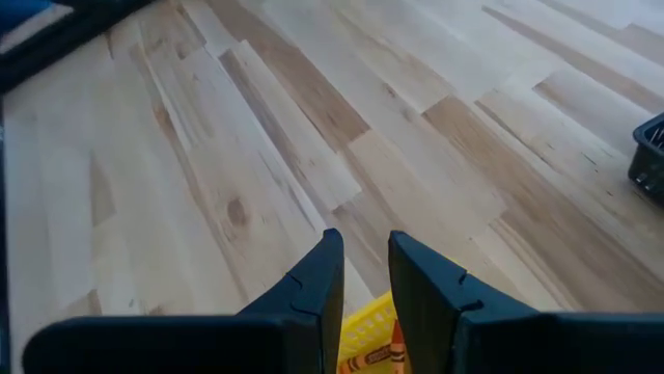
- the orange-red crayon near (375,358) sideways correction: 15 millimeters right.
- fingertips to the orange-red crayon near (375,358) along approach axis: 78 millimeters.
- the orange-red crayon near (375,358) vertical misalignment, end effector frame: 136 millimeters down.
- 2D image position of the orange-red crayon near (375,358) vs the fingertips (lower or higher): Lower.
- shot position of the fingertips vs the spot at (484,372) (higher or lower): Higher.
